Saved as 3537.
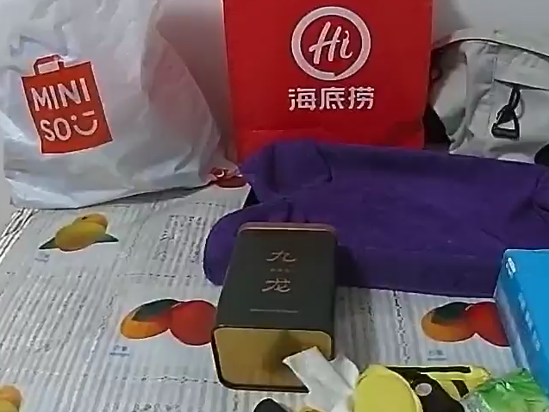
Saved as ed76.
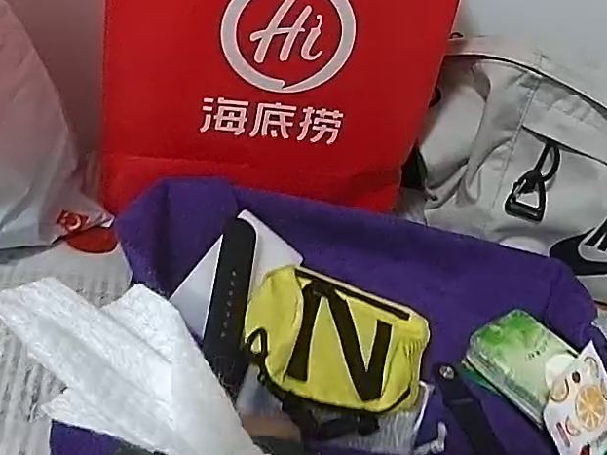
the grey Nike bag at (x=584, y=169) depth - 15 inches
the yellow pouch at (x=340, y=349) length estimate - 4 inches
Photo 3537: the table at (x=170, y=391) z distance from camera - 14 inches
